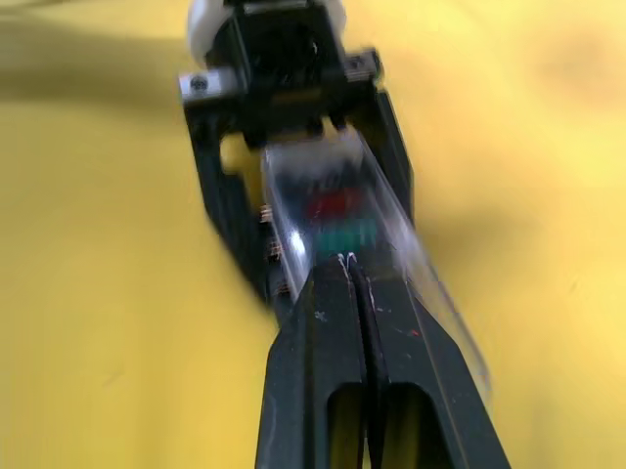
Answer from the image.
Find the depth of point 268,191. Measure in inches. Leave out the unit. 5.2
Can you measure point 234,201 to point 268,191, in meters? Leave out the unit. 0.012
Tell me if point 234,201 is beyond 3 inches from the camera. Yes
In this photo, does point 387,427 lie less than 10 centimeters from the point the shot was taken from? Yes
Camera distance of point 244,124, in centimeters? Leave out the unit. 14.7
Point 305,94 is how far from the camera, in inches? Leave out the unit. 5.4
